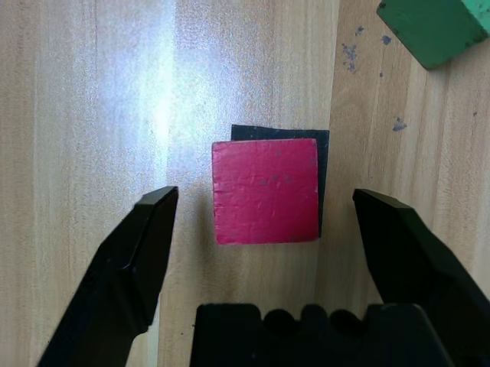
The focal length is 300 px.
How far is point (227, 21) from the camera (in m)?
0.150
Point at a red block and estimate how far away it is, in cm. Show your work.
Position in the image: (266, 193)
Edge pixels: (214, 193), (317, 190)
Apparent size = sqrt((317 - 214)**2 + (193 - 190)**2) = 103 px
Real size ~ 4.0 cm
Depth = focal length * real size / apparent size = 300 * 4.0 / 103 = 11.7 cm
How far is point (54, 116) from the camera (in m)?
0.156
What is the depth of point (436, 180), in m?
0.156
